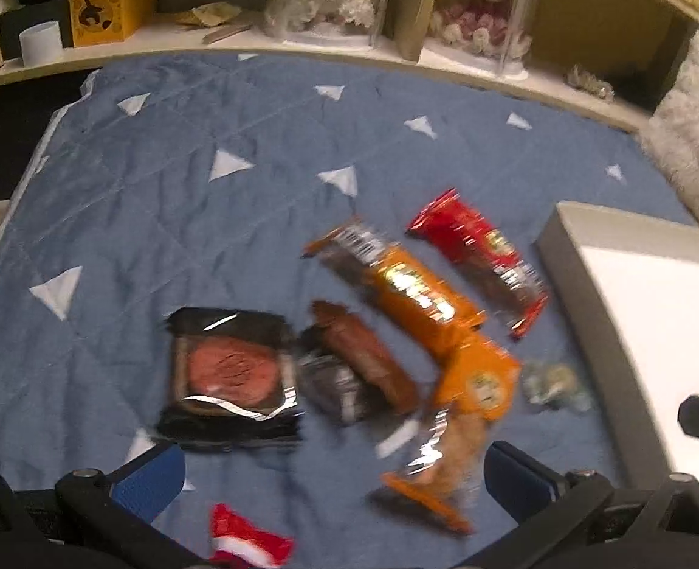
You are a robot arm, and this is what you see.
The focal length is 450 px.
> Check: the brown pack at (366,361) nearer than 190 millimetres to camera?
no
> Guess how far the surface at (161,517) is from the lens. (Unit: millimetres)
195 millimetres
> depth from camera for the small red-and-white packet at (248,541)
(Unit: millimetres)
196 millimetres
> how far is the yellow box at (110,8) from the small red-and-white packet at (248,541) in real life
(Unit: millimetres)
690 millimetres
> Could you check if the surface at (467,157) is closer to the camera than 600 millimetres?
yes
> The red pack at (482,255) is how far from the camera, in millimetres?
351 millimetres
